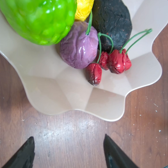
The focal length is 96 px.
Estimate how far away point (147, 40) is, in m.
0.160
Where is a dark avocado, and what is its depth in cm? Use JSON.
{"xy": [112, 23], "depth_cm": 13.2}
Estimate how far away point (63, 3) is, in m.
0.081
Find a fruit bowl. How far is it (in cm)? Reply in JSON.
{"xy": [53, 88], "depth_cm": 12.6}
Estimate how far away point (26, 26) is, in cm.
8.6
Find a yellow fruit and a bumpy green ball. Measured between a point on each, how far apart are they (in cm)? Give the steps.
Yellow fruit: at (83, 8), depth ≈ 12.9 cm
Bumpy green ball: at (37, 18), depth ≈ 8.1 cm
Offset in the image plane ≈ 6.3 cm
Depth offset = 12.9 − 8.1 = 4.8 cm
Straight-line distance = √(offset in the image plane² + depth offset²) = √(6.3² + 4.8²) = 7.9 cm
